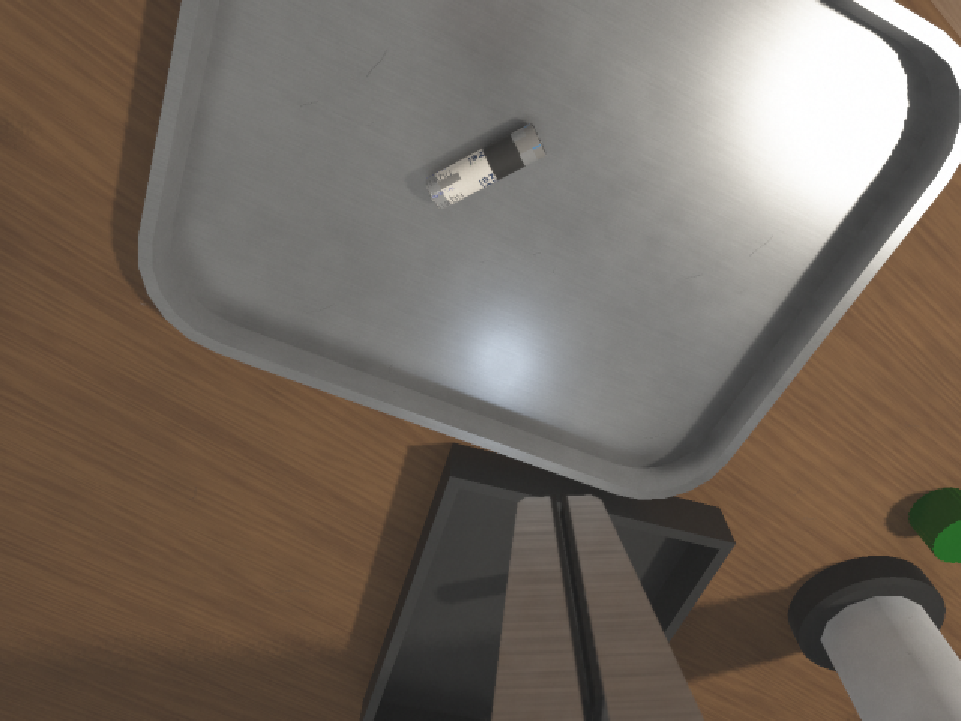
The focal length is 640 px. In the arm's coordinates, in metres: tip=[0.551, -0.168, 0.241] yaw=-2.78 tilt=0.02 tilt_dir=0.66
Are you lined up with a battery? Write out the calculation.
Battery: at (485, 167)
Where the gripper would land: (513, 185)
Error right in the image: about -0.012 m
Error up in the image: about 0.012 m
Image right, in the arm's axes = (cos(yaw), sin(yaw)) = (cos(-2.78), sin(-2.78)) = (-0.935, -0.354)
Image up, in the arm's axes = (-sin(yaw), cos(yaw)) = (0.354, -0.935)
Move = error right * image right + error up * image up = -0.012 * (-0.935, -0.354) + 0.012 * (0.354, -0.935) = (0.015, -0.007) m
Goal = tip + move = (0.551, -0.168) + (0.015, -0.007) = (0.566, -0.175) m
Distance to move = sqrt(0.015^2 + (-0.007)^2) = 0.017 m
Lined up (within 0.02 m)? 0.017 < 0.02, so yes
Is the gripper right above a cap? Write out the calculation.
Cap: at (954, 524)
Where the gripper would land: (513, 185)
Error right in the image: about 0.239 m
Error up in the image: about -0.188 m
Image right, in the arm's axes = (cos(yaw), sin(yaw)) = (cos(-2.78), sin(-2.78)) = (-0.935, -0.354)
Image up, in the arm's axes = (-sin(yaw), cos(yaw)) = (0.354, -0.935)
Move = error right * image right + error up * image up = 0.239 * (-0.935, -0.354) + (-0.188) * (0.354, -0.935) = (-0.290, 0.091) m
Goal = tip + move = (0.551, -0.168) + (-0.290, 0.091) = (0.261, -0.077) m
Distance to move = sqrt((-0.290)^2 + 0.091^2) = 0.304 m
Lined up (within 0.02 m)? 0.304 >= 0.02, so no
